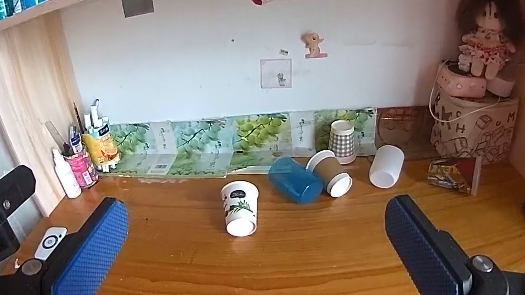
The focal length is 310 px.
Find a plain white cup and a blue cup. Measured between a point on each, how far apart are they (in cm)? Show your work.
Plain white cup: pixel (384, 172), depth ≈ 57.3 cm
Blue cup: pixel (290, 176), depth ≈ 59.7 cm
Offset across the image ≈ 18.9 cm
Depth offset = 59.7 - 57.3 = 2.4 cm
Distance = sqrt(offset across the image^2 + depth offset^2) = sqrt(18.9^2 + 2.4^2) = 19.1 cm
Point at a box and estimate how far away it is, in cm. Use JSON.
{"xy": [484, 132], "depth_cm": 55.6}
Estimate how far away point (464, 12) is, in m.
0.57
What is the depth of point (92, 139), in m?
0.70
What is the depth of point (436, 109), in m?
0.65
